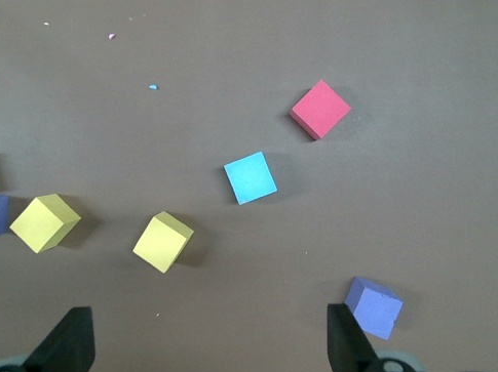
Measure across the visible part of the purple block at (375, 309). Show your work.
True size ≈ 7.6 cm
Edges: (345, 297), (396, 318)
Size in the image = √((396 - 345)² + (318 - 297)²) = 55 px
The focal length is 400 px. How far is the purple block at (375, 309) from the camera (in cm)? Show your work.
Depth = focal length · true size / size in the image = 400 · 7.6 / 55 = 55.3 cm
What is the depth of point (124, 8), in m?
0.634
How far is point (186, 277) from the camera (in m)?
0.634
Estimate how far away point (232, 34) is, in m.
0.622
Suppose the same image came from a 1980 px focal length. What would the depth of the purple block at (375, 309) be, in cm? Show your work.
Depth = focal length · true size / size in the image = 1980 · 7.6 / 55 = 273.6 cm
